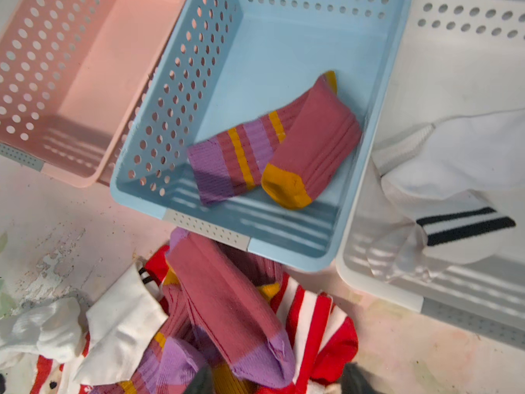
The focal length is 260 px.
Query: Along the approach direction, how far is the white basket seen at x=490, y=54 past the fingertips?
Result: Around 278 mm
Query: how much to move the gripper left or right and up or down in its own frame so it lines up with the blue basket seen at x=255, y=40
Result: Left: 23 mm, then up: 139 mm
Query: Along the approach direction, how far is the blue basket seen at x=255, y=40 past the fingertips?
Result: Around 346 mm
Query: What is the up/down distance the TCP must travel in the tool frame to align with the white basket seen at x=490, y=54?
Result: Up: 118 mm
